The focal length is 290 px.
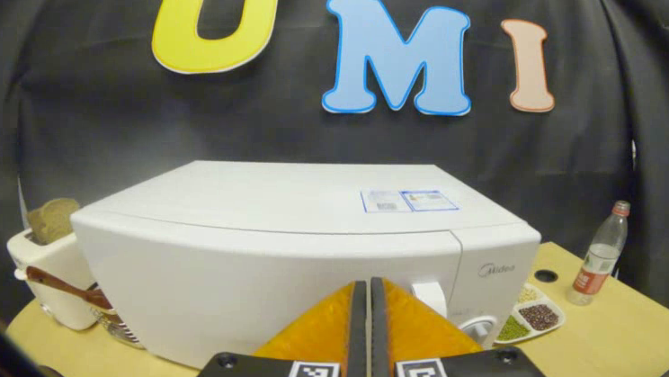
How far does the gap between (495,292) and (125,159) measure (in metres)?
0.776

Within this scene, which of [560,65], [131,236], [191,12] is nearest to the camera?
[131,236]

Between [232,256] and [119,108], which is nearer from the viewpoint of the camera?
[232,256]

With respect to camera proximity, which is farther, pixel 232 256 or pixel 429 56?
pixel 429 56

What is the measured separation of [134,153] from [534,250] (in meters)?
0.778

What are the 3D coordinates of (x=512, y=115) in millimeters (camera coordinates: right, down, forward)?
(491, -219, 662)

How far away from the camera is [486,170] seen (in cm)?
68.8

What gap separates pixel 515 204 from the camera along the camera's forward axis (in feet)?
2.291

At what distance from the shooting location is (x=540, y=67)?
2.049 ft

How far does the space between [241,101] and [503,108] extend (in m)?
0.684

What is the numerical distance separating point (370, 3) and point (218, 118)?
0.486 metres

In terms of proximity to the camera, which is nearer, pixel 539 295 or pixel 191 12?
pixel 539 295

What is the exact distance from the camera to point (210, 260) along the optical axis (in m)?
0.184

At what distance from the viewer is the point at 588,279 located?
1.108 feet

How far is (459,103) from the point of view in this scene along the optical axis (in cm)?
66.7

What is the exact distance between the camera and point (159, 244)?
0.183 metres

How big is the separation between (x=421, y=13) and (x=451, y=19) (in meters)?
0.089

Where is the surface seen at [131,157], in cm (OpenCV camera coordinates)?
(-50.7, -6.8, 58.1)

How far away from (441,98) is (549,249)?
0.543 m

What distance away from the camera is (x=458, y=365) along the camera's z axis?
0.234 feet

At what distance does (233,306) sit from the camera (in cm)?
19.5

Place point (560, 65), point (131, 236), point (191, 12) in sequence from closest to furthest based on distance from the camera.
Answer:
point (131, 236), point (191, 12), point (560, 65)

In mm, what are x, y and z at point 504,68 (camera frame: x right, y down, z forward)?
(473, -370, 632)
